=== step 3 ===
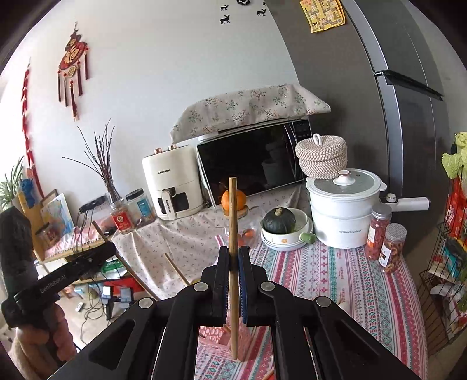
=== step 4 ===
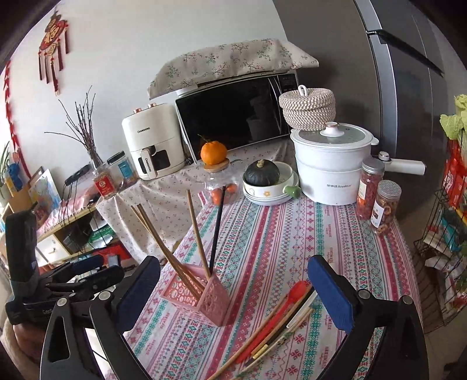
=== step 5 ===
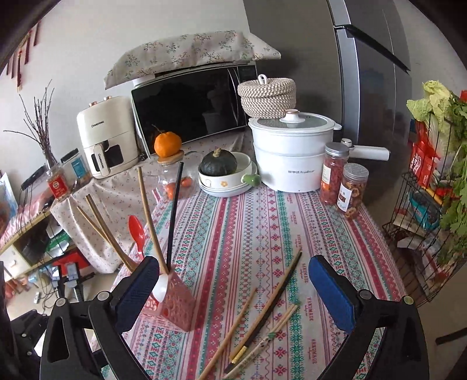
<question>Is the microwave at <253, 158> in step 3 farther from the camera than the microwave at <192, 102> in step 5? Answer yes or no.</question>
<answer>Yes</answer>
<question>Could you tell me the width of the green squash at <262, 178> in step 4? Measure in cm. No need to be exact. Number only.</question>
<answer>10</answer>
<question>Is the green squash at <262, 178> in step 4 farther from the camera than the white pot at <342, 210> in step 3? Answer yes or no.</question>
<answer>Yes</answer>
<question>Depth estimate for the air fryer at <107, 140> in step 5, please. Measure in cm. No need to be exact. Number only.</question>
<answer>49</answer>
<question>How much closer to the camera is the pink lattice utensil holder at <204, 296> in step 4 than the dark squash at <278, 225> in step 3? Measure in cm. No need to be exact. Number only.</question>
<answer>28</answer>
